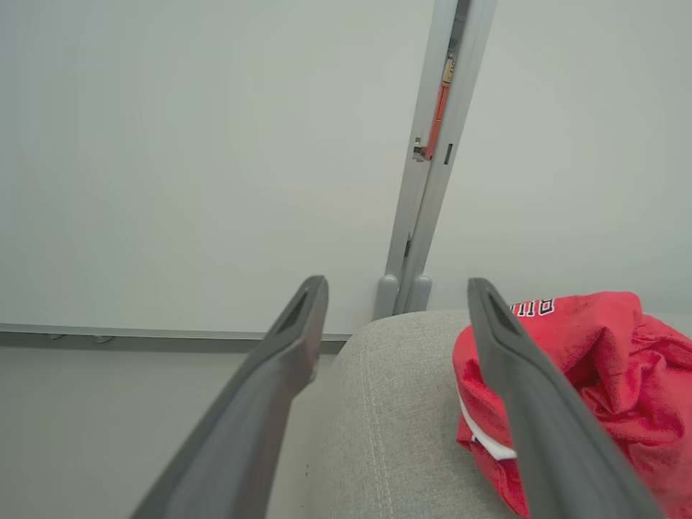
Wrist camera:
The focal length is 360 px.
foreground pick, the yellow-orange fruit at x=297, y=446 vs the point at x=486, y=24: yellow-orange fruit not found
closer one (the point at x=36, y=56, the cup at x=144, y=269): no cup visible
